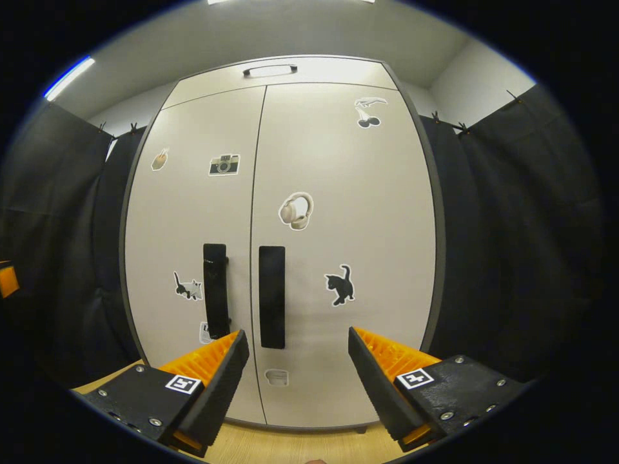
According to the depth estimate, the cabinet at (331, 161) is 11 in from the camera.
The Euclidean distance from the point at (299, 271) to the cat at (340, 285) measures 2 in.
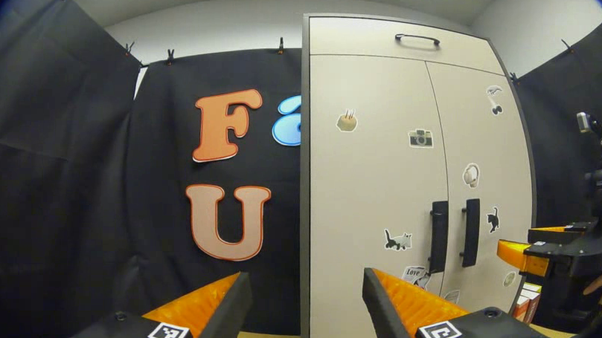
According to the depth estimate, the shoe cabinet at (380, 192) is 16 in from the camera.
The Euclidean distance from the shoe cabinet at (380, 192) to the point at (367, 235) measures 4 in.
